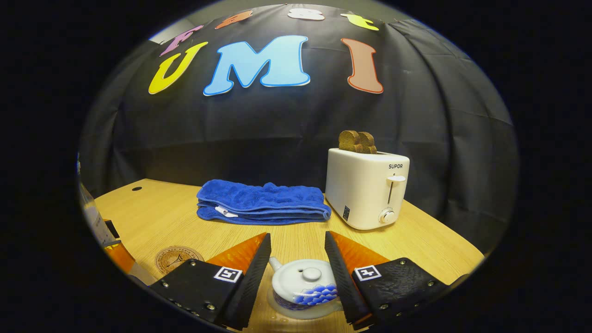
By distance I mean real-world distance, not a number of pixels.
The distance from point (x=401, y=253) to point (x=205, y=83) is 27.8 inches.
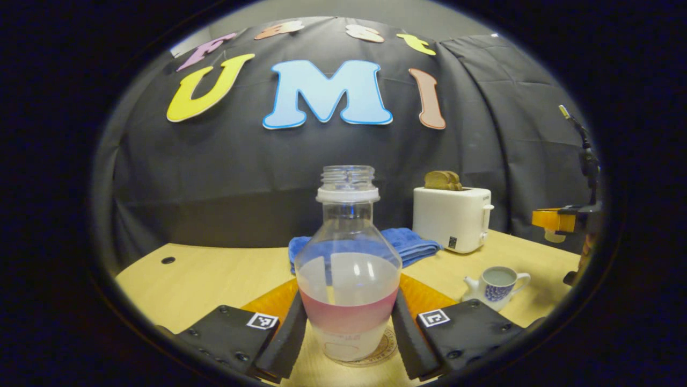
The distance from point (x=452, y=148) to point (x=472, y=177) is 6.6 inches.
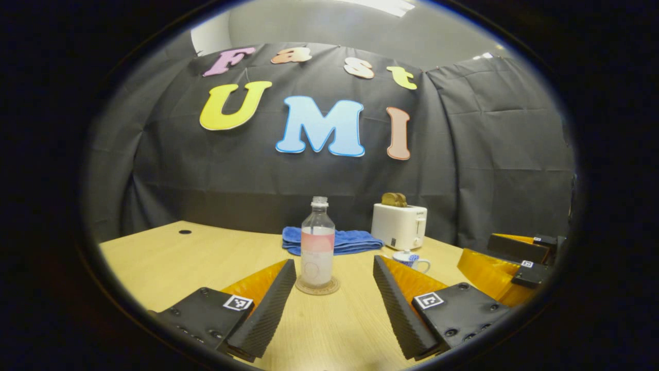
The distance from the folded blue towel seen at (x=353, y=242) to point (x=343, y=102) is 27.8 inches.
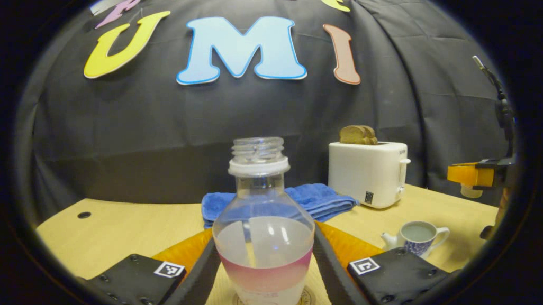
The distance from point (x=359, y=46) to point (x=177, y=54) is 28.7 inches.
